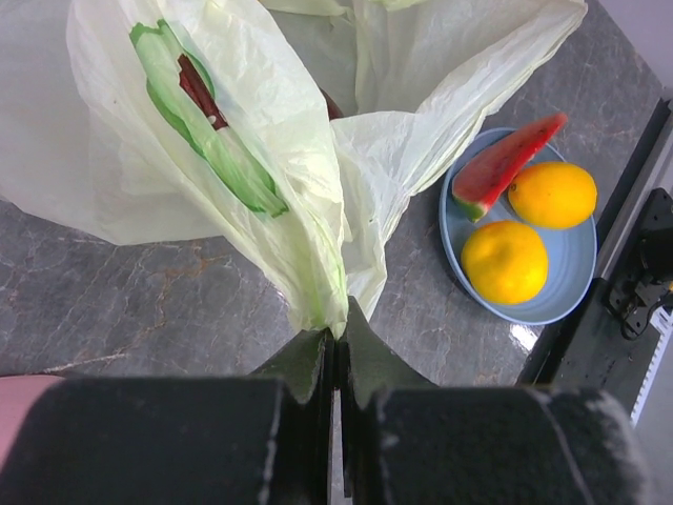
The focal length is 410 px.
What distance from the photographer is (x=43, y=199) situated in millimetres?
270

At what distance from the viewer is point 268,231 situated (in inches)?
4.58

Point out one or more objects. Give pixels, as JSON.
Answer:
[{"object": "bag", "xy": [263, 126]}]

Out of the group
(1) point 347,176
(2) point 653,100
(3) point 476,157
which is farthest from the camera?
(2) point 653,100

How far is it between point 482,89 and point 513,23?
0.303ft

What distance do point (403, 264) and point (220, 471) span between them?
354 millimetres

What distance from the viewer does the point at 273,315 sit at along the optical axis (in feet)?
1.06

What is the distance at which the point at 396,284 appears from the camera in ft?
1.22

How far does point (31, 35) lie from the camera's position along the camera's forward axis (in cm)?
28.5

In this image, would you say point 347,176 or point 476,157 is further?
point 476,157

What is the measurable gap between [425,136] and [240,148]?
0.330ft

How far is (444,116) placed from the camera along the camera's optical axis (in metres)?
0.19

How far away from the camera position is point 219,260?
315mm

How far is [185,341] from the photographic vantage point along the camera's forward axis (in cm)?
29.7

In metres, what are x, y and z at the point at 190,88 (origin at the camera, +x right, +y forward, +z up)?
(-0.044, 0.118, 0.048)

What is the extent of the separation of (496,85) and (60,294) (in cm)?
29.9

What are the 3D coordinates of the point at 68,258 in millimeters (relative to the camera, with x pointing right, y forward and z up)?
(-186, 277, -3)

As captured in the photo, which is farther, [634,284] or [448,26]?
[634,284]
